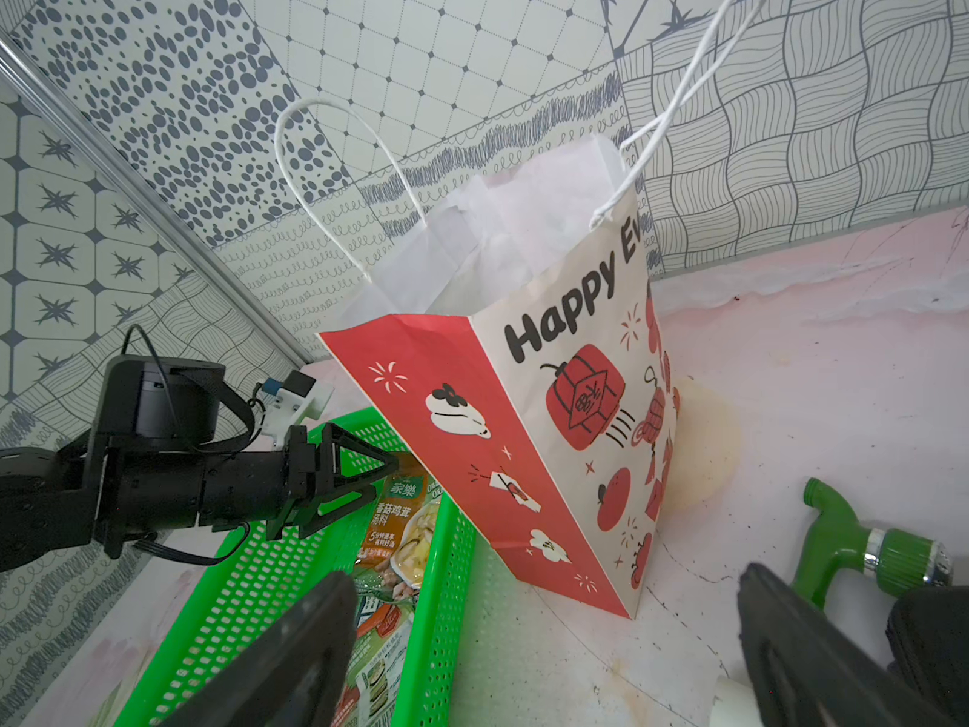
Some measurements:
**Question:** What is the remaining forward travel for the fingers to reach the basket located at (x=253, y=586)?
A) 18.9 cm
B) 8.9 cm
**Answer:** A

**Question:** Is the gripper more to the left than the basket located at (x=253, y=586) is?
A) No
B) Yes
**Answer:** A

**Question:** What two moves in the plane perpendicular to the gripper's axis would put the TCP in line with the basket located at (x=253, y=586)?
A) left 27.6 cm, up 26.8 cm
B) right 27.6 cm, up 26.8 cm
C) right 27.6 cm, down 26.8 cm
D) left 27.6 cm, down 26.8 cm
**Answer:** D

